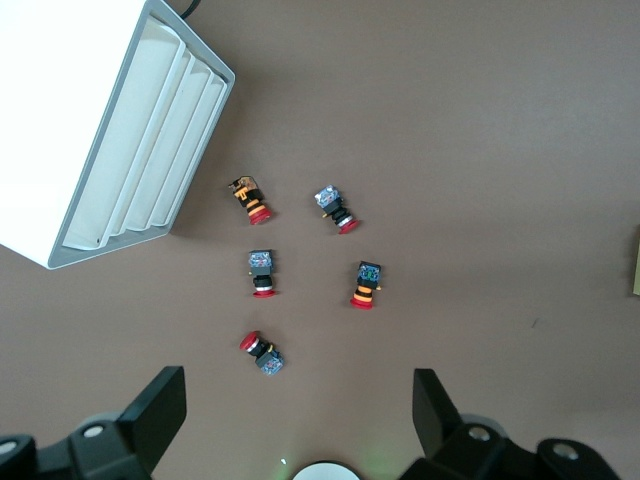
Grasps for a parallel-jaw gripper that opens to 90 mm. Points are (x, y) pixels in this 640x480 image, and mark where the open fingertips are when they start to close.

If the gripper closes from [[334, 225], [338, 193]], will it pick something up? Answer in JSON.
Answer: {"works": false, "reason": "finger_hits_object"}

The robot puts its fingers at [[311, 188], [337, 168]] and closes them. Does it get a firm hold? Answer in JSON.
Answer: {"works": false, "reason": "misses"}

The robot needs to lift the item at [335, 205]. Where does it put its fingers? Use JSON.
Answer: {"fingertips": [[323, 218], [349, 201]]}

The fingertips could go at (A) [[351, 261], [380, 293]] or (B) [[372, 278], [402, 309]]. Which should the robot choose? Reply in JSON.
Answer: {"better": "A", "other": "finger_hits_object"}

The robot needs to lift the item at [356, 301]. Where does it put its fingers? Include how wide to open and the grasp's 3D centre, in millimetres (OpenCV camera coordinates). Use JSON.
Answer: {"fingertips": [[350, 280], [382, 287]], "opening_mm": 55, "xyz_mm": [74, 67, 658]}

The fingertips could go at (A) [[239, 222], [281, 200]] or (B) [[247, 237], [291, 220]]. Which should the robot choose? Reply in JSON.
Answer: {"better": "A", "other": "misses"}

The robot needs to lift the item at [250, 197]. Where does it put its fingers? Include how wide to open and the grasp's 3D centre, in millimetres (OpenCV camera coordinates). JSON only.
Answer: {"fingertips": [[239, 208], [265, 189]], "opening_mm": 54, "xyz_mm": [-117, -76, 642]}

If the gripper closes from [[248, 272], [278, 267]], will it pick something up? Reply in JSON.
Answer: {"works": true}

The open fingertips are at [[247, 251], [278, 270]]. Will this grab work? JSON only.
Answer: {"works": true}

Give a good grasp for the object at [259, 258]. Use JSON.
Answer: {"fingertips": [[248, 274], [278, 271]]}

